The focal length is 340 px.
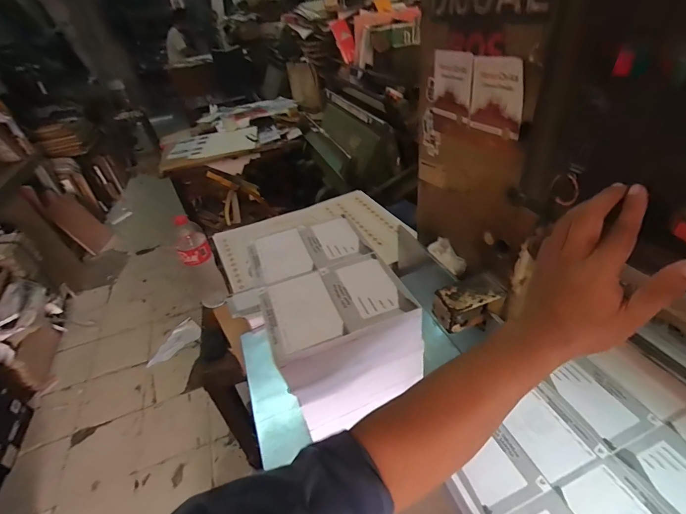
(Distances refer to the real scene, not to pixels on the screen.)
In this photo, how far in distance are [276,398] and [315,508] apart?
47.7 centimetres

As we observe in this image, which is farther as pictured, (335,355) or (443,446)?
(335,355)

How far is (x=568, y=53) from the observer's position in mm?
318

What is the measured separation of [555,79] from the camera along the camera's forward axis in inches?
13.29

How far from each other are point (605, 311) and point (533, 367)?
75 millimetres

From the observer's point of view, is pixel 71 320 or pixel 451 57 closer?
pixel 451 57

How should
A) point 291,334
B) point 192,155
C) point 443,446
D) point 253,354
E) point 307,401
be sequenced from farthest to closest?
point 192,155 > point 253,354 > point 307,401 > point 291,334 > point 443,446

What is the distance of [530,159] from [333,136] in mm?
1264

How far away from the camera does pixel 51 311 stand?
214.7 centimetres

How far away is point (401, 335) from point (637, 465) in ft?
1.226

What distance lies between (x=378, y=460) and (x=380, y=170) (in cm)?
119.2

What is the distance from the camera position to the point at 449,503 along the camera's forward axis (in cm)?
49.0

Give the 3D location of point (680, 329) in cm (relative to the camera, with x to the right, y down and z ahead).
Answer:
(43.5, 9.4, 44.1)

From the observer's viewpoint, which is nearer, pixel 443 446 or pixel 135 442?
pixel 443 446

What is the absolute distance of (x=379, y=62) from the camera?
5.429ft

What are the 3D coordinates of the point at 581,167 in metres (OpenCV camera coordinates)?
(0.234, -0.088, 0.336)

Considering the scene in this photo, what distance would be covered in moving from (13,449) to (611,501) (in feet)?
7.447

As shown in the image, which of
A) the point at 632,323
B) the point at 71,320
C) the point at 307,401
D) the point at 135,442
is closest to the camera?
the point at 632,323

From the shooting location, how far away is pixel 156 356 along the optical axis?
1.942 m

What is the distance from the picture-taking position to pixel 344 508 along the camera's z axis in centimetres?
26.1

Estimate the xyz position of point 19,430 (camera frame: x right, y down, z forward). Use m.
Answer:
(-1.510, 0.812, 1.598)

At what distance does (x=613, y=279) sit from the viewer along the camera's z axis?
0.284 meters

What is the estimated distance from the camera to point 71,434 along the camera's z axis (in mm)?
1648
